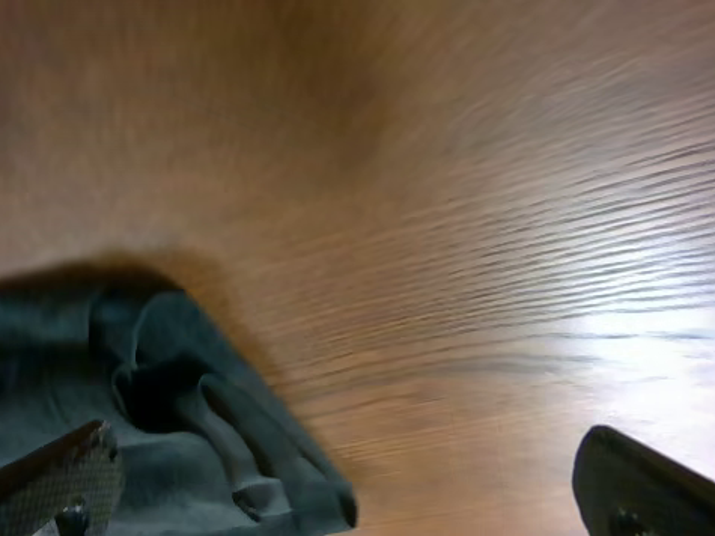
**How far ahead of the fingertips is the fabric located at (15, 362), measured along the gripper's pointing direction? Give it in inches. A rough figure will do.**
~3 in

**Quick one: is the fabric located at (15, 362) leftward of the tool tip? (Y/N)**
Y

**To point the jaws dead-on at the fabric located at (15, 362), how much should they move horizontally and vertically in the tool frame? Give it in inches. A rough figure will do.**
left by 5 in, then down by 1 in

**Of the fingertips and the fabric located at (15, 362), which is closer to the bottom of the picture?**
the fingertips

